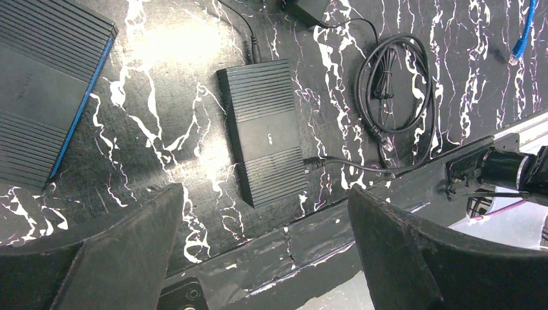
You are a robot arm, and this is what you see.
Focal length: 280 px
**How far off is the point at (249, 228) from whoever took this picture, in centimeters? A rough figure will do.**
32 cm.

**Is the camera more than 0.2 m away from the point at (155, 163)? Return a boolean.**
True

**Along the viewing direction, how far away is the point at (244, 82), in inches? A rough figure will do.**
10 in.

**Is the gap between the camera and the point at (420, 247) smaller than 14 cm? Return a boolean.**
True

